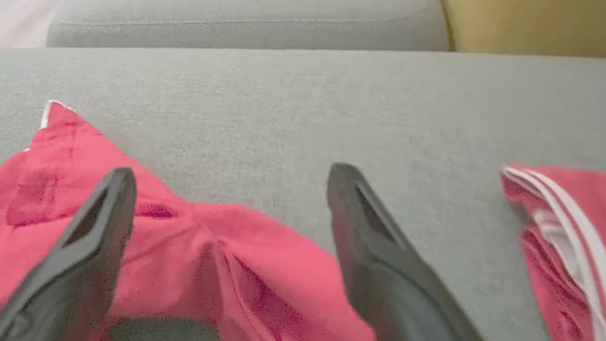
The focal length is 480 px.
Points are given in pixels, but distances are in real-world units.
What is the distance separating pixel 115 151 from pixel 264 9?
0.390m

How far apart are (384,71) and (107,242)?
358mm

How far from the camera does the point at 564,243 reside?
0.238m

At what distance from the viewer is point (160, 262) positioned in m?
0.185

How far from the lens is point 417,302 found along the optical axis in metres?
0.079

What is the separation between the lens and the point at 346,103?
1.210 feet

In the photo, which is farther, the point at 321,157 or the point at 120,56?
the point at 120,56

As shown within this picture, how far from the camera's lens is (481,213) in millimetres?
284

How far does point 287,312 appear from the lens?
190 millimetres

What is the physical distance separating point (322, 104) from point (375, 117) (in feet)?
0.134

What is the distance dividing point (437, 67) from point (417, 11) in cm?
22.5

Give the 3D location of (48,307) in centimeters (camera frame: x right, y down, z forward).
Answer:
(-3.9, 2.1, 6.9)

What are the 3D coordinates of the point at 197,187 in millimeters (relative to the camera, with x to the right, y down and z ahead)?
(-66, 11, 294)

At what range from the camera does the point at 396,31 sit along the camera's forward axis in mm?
597

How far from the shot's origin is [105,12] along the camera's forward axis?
24.26 inches

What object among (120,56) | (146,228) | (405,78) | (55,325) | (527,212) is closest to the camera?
(55,325)

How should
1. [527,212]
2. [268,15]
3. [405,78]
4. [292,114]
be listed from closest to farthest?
1. [527,212]
2. [292,114]
3. [405,78]
4. [268,15]

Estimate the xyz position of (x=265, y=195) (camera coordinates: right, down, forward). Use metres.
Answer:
(-0.023, 0.015, 0.289)

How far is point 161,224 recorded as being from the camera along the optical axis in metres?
0.193

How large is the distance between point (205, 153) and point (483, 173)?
0.174m

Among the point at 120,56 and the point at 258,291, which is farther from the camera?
the point at 120,56

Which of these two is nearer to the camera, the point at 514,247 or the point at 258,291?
the point at 258,291

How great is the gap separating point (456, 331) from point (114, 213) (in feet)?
0.205
